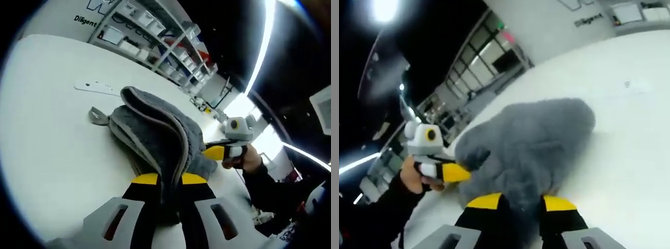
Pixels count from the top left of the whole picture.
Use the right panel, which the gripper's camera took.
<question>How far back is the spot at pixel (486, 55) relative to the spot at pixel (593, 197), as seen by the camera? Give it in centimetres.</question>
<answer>Around 378.5 centimeters.</answer>
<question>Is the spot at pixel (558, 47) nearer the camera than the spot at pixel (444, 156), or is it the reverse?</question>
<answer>The spot at pixel (444, 156).</answer>
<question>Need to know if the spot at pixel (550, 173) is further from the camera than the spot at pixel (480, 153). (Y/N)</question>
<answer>N.</answer>
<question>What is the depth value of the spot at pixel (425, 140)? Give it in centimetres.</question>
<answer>Around 25.2 centimeters.</answer>
